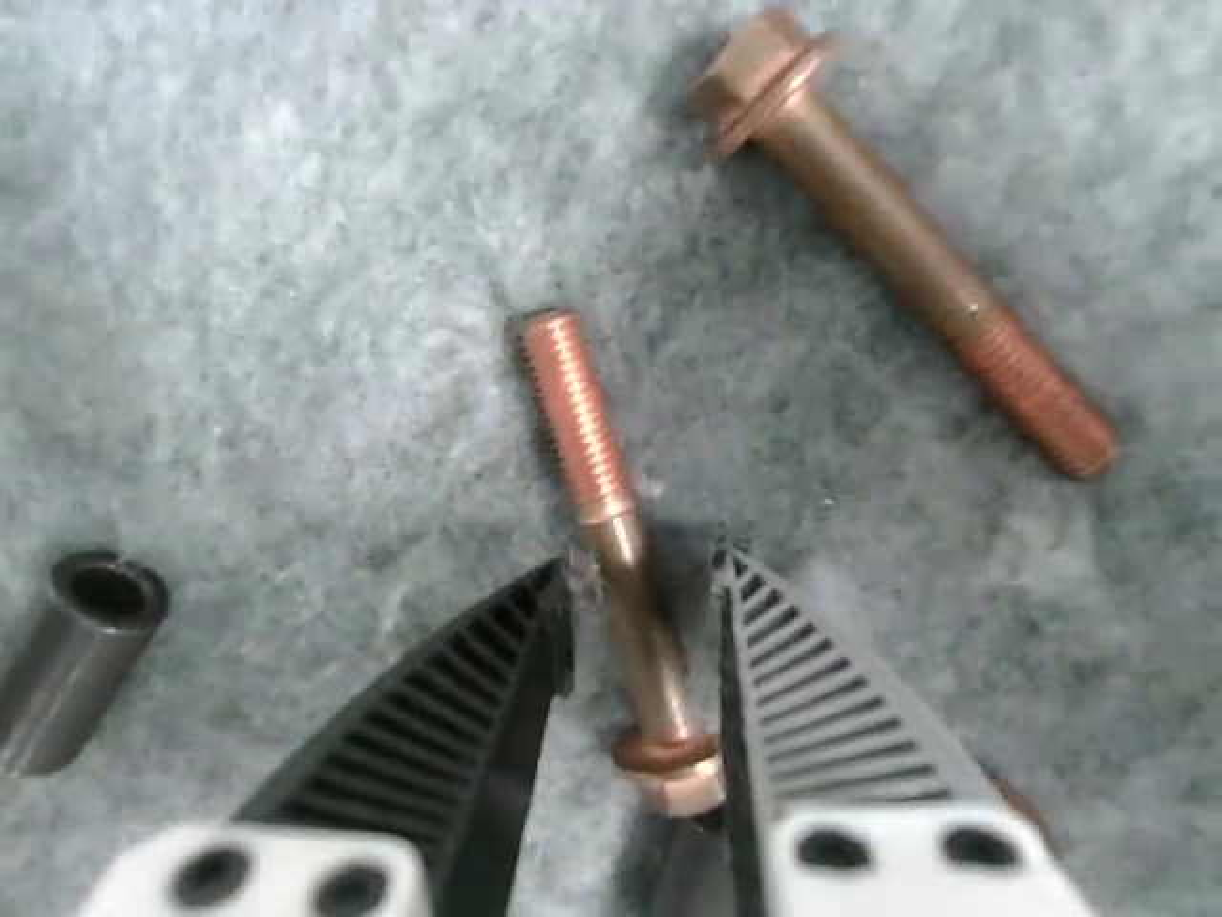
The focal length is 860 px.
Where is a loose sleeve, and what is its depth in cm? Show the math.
Location: (79, 652)
Opposite edges: (17, 775), (125, 559)
Span in the image = √((125 − 17)² + (775 − 559)²) = 241 px
True span ≈ 3.9 cm
Distance = focal length × true span ÷ span in the image = 860 × 3.9 ÷ 241 = 13.9 cm
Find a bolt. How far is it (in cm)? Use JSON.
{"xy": [594, 459], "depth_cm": 12.6}
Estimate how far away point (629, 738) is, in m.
0.14
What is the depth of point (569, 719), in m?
0.14
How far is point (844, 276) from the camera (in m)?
0.13
